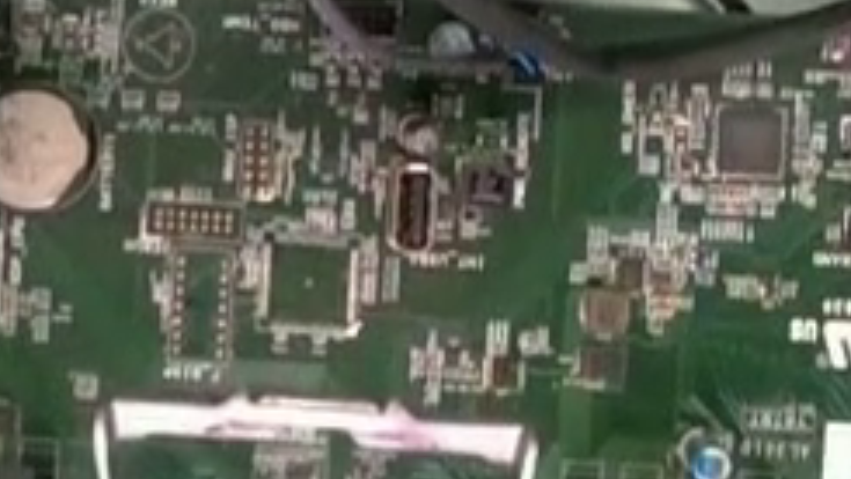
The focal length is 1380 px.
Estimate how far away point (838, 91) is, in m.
0.236
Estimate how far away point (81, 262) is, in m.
0.238
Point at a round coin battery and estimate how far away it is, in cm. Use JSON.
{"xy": [29, 144], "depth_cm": 23.2}
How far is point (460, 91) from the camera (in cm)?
23.7
